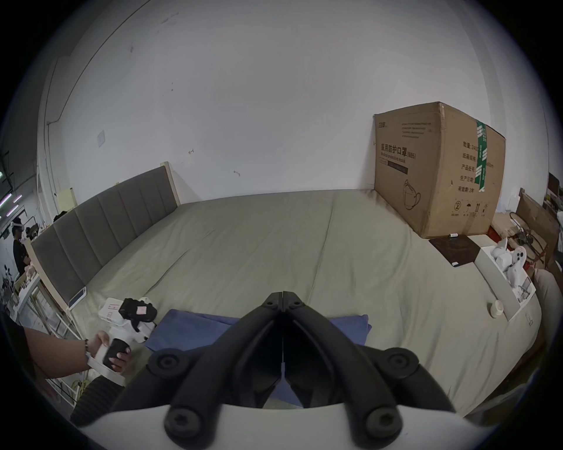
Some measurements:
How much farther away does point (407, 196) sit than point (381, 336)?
34.7 cm.
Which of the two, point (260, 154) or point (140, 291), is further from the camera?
Point (260, 154).
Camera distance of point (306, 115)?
85.3 cm.
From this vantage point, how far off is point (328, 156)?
96.2 cm.
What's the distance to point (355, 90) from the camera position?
72.2 cm.
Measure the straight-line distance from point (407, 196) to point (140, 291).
109.8 cm.
